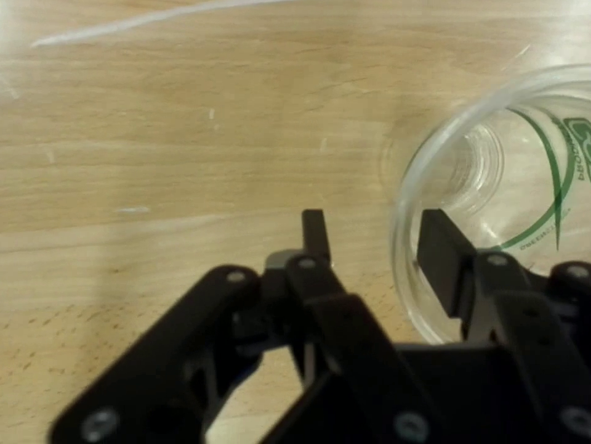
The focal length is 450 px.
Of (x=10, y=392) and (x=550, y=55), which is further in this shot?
(x=10, y=392)

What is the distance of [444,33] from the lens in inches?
8.56

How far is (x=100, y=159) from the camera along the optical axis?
8.75 inches

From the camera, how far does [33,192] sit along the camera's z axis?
22.4 cm

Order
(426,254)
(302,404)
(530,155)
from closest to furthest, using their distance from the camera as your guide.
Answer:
(302,404) → (426,254) → (530,155)

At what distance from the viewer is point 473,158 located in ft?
0.771

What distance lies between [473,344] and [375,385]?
34 mm

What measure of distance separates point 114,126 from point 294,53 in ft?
0.304

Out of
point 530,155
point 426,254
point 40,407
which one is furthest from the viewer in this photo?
point 40,407

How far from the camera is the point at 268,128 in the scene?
224 millimetres

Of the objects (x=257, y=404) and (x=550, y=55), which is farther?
(x=257, y=404)

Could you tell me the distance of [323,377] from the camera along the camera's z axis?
0.087 metres

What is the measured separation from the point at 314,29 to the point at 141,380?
18.0 cm

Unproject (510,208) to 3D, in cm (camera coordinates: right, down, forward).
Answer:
(11.8, -0.7, 24.5)

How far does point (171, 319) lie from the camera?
0.101 metres

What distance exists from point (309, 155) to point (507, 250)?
0.409 feet

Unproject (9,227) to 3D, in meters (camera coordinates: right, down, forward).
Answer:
(-0.142, 0.003, 0.228)

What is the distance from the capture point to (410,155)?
23.4cm

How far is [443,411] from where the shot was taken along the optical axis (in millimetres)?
78

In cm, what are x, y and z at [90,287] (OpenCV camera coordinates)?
(-10.8, 3.5, 24.1)

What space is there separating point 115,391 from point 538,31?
241 millimetres

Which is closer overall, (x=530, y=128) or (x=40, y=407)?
(x=530, y=128)

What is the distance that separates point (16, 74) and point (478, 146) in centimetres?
22.5
